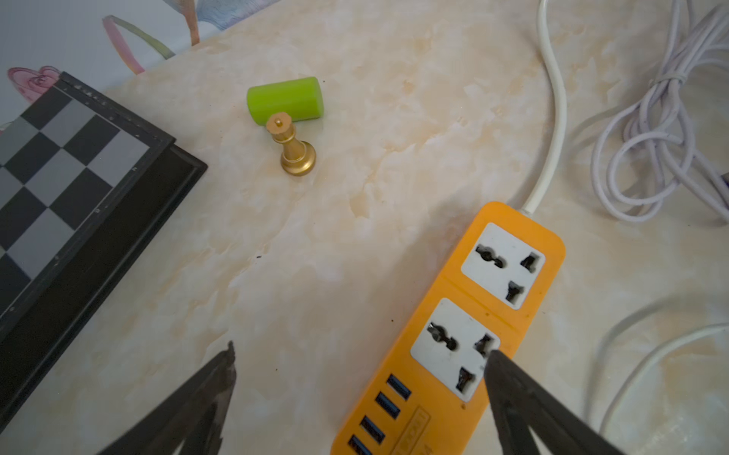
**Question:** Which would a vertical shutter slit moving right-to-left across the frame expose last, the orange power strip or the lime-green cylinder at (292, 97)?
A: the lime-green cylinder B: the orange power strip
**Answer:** A

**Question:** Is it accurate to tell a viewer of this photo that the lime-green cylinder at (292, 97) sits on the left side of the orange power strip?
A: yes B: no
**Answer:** A

